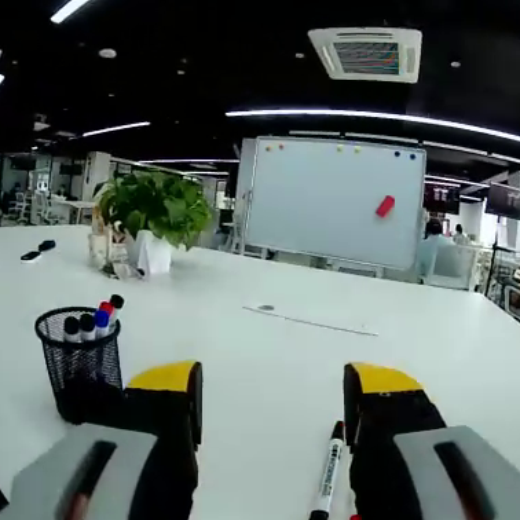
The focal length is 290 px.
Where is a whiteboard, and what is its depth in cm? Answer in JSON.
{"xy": [318, 187], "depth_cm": 142.4}
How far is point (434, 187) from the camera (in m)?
2.905
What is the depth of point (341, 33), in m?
1.883
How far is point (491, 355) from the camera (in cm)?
39.3
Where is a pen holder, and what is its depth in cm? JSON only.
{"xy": [83, 369], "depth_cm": 19.7}
